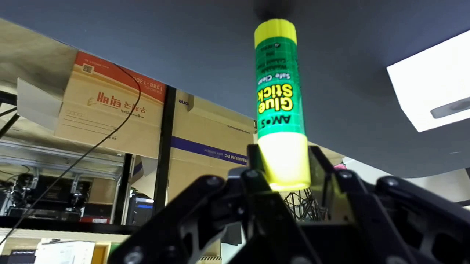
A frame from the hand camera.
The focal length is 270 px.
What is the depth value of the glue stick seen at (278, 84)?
16.7 cm
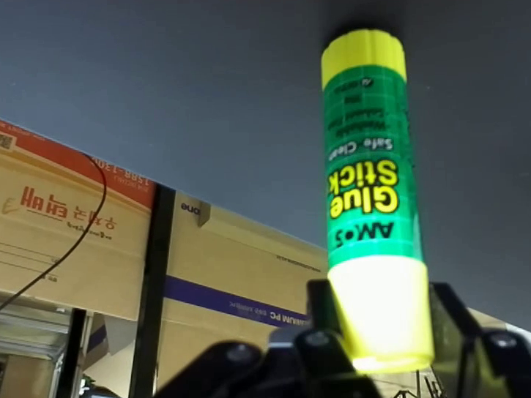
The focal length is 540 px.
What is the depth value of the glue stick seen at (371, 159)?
16.6 cm
